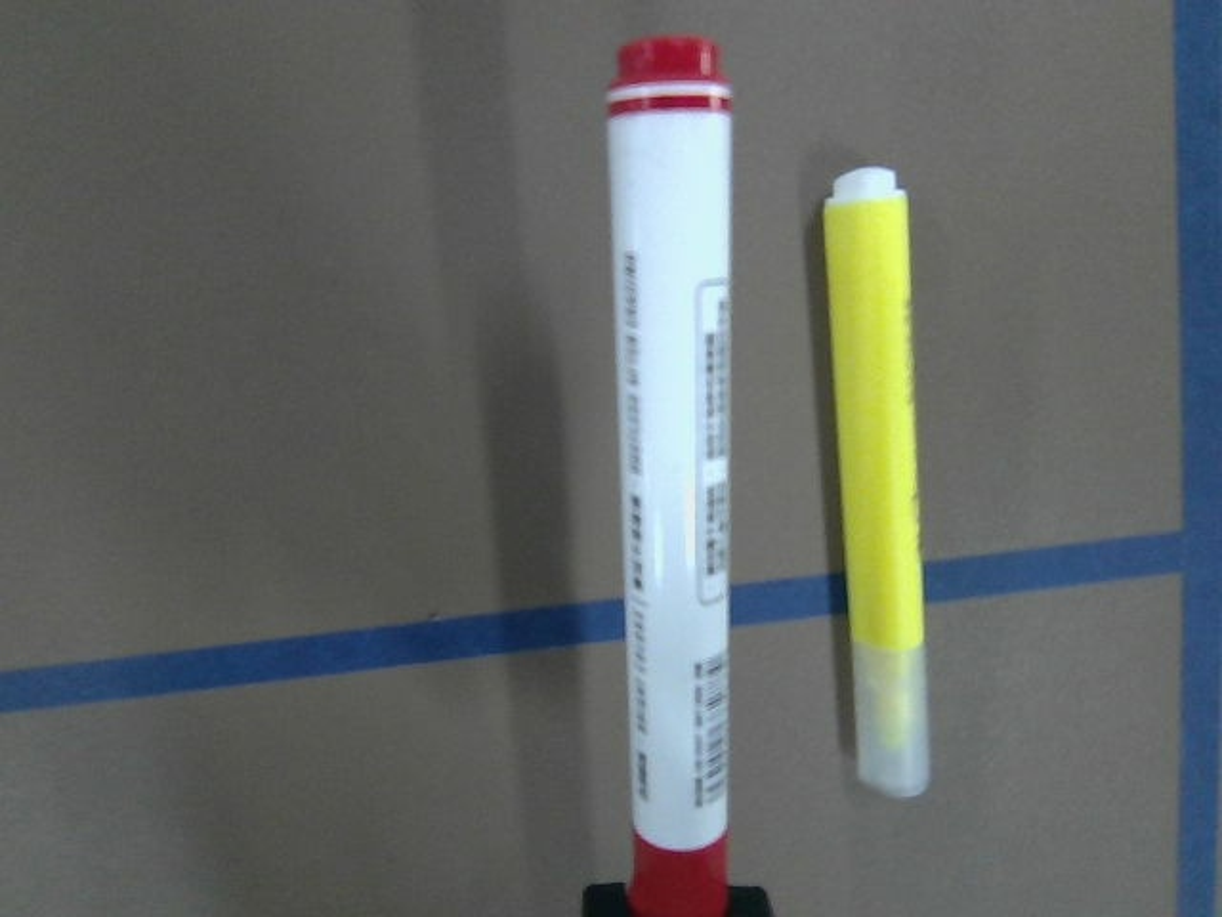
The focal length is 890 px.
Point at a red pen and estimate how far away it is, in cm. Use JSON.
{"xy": [669, 476], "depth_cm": 11.2}
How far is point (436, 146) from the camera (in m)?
0.17
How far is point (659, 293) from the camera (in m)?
0.11
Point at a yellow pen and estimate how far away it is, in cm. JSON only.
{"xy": [881, 459], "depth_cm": 18.0}
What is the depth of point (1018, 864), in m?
0.22
